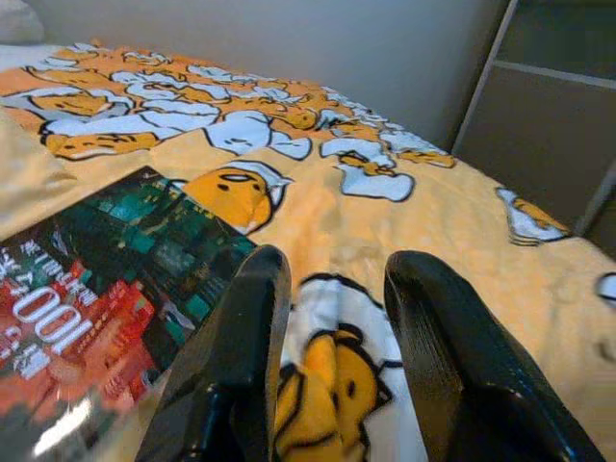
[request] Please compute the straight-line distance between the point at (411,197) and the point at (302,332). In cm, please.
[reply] 29 cm or so.
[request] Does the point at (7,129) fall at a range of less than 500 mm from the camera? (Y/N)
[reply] Y
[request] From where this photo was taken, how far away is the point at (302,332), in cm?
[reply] It's 25 cm away.
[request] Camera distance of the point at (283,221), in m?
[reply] Estimated at 0.37 m.
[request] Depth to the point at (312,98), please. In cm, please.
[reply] Somewhere near 97 cm.
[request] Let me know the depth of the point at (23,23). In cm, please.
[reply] Maybe 94 cm.
